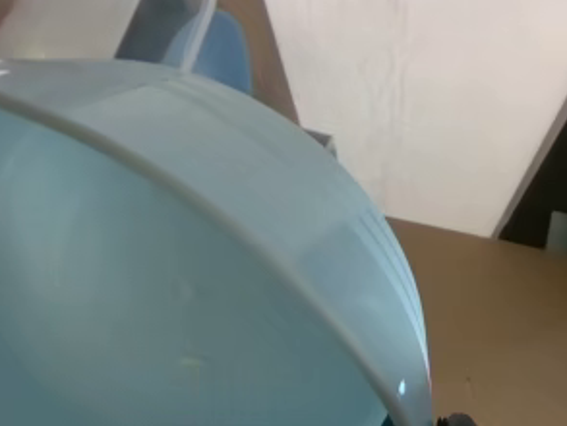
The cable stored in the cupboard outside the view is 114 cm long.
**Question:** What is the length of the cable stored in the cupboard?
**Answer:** 114 cm

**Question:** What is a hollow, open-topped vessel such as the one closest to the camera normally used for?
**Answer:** It is normally used for holding or mixing food or other contents.

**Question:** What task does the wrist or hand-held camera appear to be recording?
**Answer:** Possibly handling the light blue bowl

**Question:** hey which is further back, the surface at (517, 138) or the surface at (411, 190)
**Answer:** the surface at (411, 190)

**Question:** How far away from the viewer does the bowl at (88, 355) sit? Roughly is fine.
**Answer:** about 14 cm

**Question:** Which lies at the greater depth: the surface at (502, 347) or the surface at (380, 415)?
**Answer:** the surface at (502, 347)

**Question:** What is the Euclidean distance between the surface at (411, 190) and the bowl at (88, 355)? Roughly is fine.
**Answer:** about 102 cm

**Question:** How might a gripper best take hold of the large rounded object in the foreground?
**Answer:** By gently pinching its rim

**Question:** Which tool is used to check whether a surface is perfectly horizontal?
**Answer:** A spirit level

